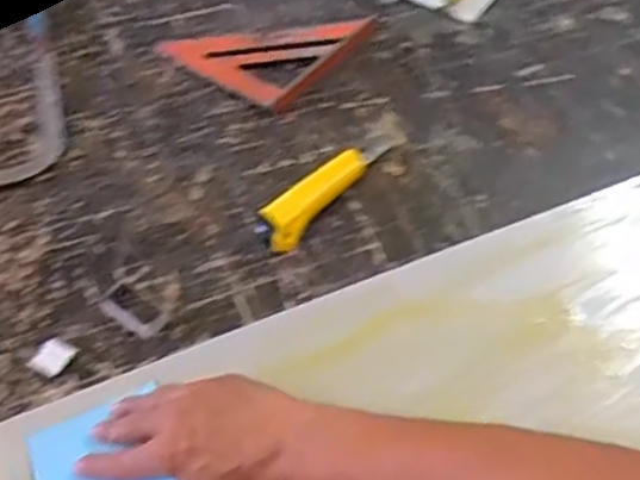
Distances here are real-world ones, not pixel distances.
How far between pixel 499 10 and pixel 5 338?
0.63 meters

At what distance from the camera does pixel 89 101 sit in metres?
0.78

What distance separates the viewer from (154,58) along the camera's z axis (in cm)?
81.3

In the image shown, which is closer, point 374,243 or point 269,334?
point 269,334

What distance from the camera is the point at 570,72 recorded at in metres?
0.80

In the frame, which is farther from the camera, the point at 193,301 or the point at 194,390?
the point at 193,301

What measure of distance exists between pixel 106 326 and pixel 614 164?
1.593 feet

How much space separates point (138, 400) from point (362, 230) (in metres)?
0.25

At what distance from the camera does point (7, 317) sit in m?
0.62

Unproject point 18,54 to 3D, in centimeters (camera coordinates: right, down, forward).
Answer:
(-33.1, -20.4, 82.2)

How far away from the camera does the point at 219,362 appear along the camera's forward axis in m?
0.58

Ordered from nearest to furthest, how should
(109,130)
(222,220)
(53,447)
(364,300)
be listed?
(53,447)
(364,300)
(222,220)
(109,130)

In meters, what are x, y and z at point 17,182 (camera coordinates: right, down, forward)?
(-0.286, -0.054, 0.708)

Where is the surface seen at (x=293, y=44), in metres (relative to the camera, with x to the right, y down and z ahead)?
(-0.029, -0.215, 0.820)

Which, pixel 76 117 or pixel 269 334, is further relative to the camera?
pixel 76 117

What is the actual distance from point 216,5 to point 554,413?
59.4 cm

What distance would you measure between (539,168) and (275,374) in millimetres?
321

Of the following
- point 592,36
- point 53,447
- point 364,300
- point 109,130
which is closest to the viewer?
point 53,447

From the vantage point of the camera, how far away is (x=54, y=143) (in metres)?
0.74

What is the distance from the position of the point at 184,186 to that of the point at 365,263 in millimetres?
189

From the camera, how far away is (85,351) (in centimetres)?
59.2

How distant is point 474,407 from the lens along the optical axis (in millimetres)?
590

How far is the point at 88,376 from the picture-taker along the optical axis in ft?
1.90
